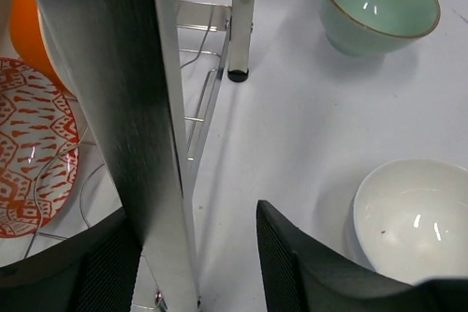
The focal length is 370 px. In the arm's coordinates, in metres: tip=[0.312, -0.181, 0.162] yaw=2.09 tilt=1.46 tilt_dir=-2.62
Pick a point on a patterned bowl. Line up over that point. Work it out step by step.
Patterned bowl: at (2, 139)
Spot straight below the gripper: (207, 300)
Error right in the picture ≈ -0.158 m
Error up in the picture ≈ 0.099 m
Picture right, in the arm's axes = (cos(yaw), sin(yaw)) = (cos(2.09), sin(2.09)) = (-0.496, 0.868)
Picture up, in the arm's axes = (-sin(yaw), cos(yaw)) = (-0.868, -0.496)
Move = error right × picture right + error up × picture up = -0.158 × (-0.496, 0.868) + 0.099 × (-0.868, -0.496) = (-0.008, -0.186) m
Target = tip + move = (0.312, -0.181) + (-0.008, -0.186) = (0.304, -0.367) m
Length of the move = √((-0.008)² + (-0.186)²) = 0.186 m
Lined up to begin with (within 0.02 m)? 0.186 ≥ 0.02, so no
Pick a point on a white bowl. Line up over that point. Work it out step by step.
White bowl: at (428, 220)
Spot straight below the gripper: (207, 300)
Error right in the picture ≈ 0.182 m
Error up in the picture ≈ 0.062 m
Picture right, in the arm's axes = (cos(yaw), sin(yaw)) = (cos(2.09), sin(2.09)) = (-0.496, 0.868)
Picture up, in the arm's axes = (-sin(yaw), cos(yaw)) = (-0.868, -0.496)
Move = error right × picture right + error up × picture up = 0.182 × (-0.496, 0.868) + 0.062 × (-0.868, -0.496) = (-0.144, 0.127) m
Target = tip + move = (0.312, -0.181) + (-0.144, 0.127) = (0.168, -0.054) m
Length of the move = √((-0.144)² + 0.127²) = 0.192 m
Lined up to begin with (within 0.02 m)? 0.192 ≥ 0.02, so no
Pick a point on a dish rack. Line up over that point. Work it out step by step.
Dish rack: at (191, 37)
Spot straight below the gripper: (207, 300)
Error right in the picture ≈ -0.026 m
Error up in the picture ≈ 0.303 m
Picture right, in the arm's axes = (cos(yaw), sin(yaw)) = (cos(2.09), sin(2.09)) = (-0.496, 0.868)
Picture up, in the arm's axes = (-sin(yaw), cos(yaw)) = (-0.868, -0.496)
Move = error right × picture right + error up × picture up = -0.026 × (-0.496, 0.868) + 0.303 × (-0.868, -0.496) = (-0.250, -0.173) m
Target = tip + move = (0.312, -0.181) + (-0.250, -0.173) = (0.062, -0.354) m
Length of the move = √((-0.250)² + (-0.173)²) = 0.304 m
Lined up to begin with (within 0.02 m)? 0.304 ≥ 0.02, so no
